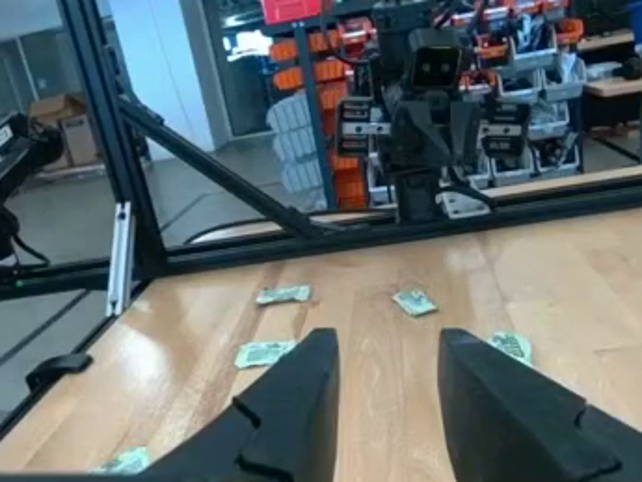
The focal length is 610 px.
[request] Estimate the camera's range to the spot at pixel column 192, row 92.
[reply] 521.4 centimetres
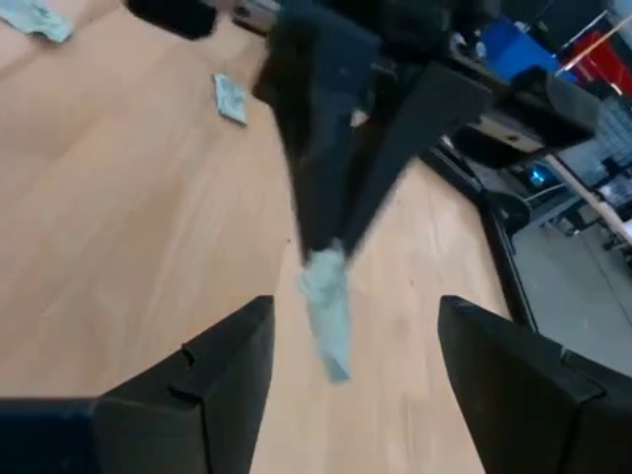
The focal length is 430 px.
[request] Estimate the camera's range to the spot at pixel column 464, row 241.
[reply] 51.9 centimetres
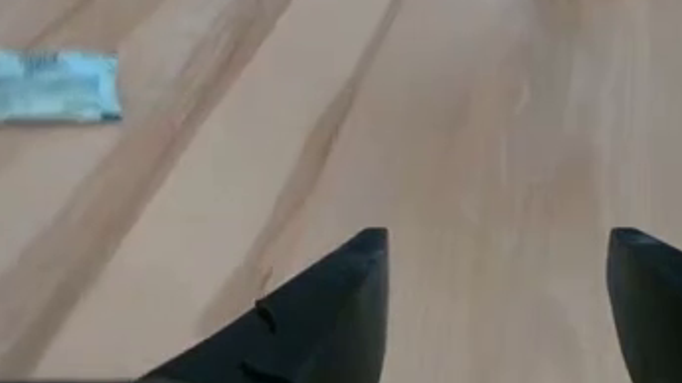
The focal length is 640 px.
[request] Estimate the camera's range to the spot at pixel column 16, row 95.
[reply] 23.7 centimetres
